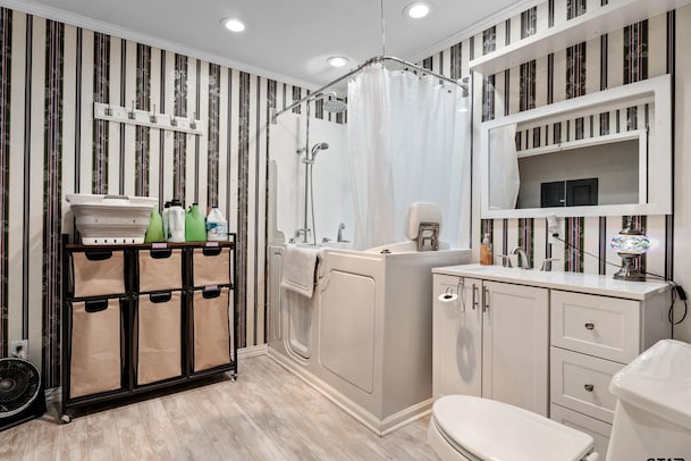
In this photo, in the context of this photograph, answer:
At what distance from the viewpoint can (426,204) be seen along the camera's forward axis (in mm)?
2185

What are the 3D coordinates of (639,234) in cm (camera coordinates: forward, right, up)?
(167, 133, -2)

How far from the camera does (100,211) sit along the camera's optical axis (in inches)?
80.6

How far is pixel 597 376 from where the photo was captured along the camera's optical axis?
1.46 m

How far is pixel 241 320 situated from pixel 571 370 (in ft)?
7.81

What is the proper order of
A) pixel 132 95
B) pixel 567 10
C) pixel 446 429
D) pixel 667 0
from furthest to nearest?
pixel 132 95 → pixel 567 10 → pixel 667 0 → pixel 446 429

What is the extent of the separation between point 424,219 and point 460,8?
1323 mm

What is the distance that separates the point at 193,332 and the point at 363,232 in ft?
4.37

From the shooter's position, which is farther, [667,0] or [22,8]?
[22,8]

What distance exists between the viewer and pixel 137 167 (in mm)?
2568

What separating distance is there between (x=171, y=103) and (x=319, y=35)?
1.21 metres

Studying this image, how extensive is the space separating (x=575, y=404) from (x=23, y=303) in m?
3.04

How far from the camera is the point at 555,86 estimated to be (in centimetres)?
207

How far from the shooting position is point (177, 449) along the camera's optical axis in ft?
5.92

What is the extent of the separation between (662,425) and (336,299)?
174 centimetres

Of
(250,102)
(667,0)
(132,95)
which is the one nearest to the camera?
(667,0)

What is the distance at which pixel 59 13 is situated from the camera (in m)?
2.25

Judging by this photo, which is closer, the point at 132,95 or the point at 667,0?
the point at 667,0

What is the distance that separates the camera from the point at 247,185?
308 centimetres

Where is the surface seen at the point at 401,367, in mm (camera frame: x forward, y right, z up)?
(2050, 312, -769)

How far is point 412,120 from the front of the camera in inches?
89.9

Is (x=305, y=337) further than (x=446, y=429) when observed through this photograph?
Yes

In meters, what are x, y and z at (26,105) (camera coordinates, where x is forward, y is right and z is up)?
(2.20, -1.98, 0.78)
